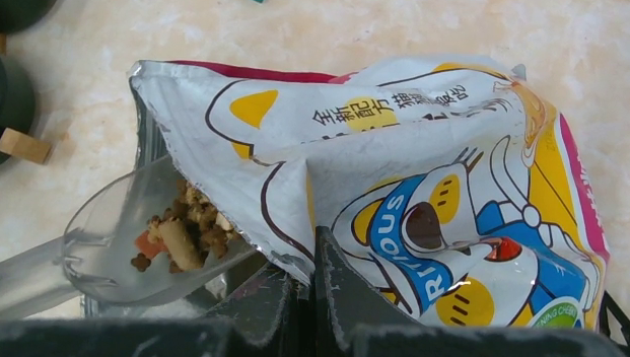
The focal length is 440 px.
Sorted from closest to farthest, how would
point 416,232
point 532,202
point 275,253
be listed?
1. point 275,253
2. point 416,232
3. point 532,202

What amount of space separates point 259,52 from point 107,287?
29.4 centimetres

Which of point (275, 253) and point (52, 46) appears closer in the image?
point (275, 253)

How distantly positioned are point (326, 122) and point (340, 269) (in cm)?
7.7

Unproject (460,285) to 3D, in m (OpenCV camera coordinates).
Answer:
(0.059, 0.043, 0.177)

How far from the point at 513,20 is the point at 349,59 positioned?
6.44 inches

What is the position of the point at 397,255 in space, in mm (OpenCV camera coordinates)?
(34, 31, 180)

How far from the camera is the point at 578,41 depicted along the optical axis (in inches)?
16.03

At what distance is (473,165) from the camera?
0.20 m

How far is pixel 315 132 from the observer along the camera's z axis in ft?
0.53

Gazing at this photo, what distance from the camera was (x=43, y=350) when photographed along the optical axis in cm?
3.2

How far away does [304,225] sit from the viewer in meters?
0.12

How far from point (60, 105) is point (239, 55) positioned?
0.18 metres

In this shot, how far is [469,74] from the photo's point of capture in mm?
216

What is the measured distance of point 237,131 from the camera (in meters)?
0.15

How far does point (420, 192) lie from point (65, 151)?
14.59 inches

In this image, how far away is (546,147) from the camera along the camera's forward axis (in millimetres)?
229

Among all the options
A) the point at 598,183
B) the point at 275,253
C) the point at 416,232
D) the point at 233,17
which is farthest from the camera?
the point at 233,17

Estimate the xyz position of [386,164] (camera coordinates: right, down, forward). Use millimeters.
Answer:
(27, -5, 168)

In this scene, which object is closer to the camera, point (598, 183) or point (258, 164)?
point (258, 164)

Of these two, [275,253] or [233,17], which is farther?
[233,17]

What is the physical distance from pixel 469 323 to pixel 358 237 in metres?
0.06

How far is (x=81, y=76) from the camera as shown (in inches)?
17.23
